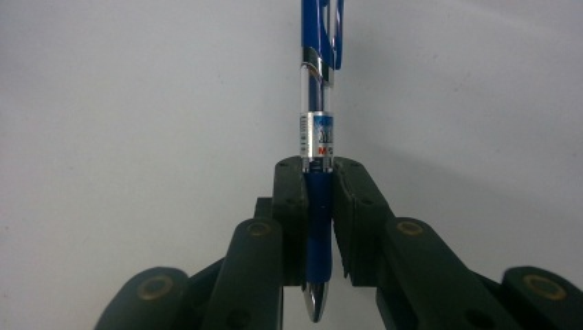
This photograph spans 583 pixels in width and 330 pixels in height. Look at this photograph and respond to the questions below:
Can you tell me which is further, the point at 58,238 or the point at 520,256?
the point at 58,238

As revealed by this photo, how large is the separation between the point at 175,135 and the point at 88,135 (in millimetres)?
63

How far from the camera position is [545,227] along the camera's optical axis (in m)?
0.11

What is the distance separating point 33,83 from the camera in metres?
0.20

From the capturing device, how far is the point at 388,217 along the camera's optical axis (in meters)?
0.07

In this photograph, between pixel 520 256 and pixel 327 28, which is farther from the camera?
pixel 520 256

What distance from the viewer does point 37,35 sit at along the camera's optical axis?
0.651 ft

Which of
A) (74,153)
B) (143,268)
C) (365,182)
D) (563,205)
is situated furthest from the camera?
(74,153)

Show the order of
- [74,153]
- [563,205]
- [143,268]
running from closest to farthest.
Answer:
[563,205]
[143,268]
[74,153]

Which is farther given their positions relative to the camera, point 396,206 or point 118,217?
point 118,217

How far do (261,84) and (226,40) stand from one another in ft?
0.11

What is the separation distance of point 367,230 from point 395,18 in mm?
103

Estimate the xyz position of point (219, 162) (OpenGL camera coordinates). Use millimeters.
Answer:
(-36, 1, -152)

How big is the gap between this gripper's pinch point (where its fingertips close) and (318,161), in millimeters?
22

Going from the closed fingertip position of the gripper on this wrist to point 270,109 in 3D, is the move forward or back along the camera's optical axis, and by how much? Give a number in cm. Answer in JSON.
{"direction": "forward", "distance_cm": 3.4}

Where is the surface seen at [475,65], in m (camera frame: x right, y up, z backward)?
(0.075, 0.041, -0.121)

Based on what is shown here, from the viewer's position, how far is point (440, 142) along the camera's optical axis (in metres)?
0.12

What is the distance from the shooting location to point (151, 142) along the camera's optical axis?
0.17m

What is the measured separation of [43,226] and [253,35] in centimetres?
17.6

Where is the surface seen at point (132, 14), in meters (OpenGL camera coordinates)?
(-0.094, 0.089, -0.176)

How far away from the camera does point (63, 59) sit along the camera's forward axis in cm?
19.0

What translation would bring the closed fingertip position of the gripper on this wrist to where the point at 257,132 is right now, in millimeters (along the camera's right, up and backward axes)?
(-25, 22, -35)

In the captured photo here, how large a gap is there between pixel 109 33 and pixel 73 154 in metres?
0.08

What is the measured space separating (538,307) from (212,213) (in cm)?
13.0

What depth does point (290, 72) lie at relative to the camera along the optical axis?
0.14 meters

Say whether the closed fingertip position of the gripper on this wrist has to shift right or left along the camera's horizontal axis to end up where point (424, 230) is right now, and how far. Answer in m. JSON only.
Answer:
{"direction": "right", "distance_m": 0.022}

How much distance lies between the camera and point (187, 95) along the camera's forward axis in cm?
16.0
